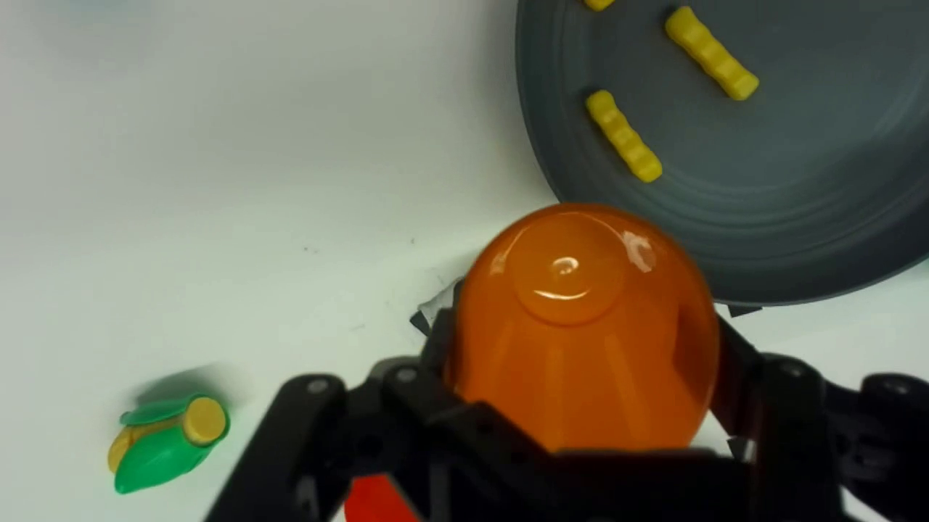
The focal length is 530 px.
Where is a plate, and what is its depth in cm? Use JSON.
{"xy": [813, 173], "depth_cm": 28.1}
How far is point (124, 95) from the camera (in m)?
0.274
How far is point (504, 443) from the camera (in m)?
0.089
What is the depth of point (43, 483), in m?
0.359
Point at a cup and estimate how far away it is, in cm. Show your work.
Pixel: (580, 348)
Endpoints: (457, 303), (719, 359)
Span in the image = √((719 − 457)² + (359 − 303)²) = 268 px
Real span ≈ 7.1 cm
Distance from the camera = focal length × real span ÷ span in the image = 530 × 7.1 ÷ 268 = 14.0 cm
